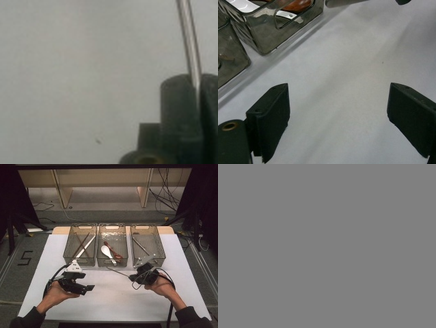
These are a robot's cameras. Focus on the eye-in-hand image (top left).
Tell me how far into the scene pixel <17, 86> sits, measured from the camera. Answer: Roughly 21.1 cm.
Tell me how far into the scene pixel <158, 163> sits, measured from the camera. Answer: Roughly 7.0 cm.
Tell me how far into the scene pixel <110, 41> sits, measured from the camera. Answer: Roughly 21.0 cm.
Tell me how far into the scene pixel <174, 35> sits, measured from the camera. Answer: Roughly 20.4 cm.
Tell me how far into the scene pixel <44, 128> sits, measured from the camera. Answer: Roughly 19.8 cm.
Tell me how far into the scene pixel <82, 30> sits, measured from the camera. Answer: Roughly 21.7 cm.
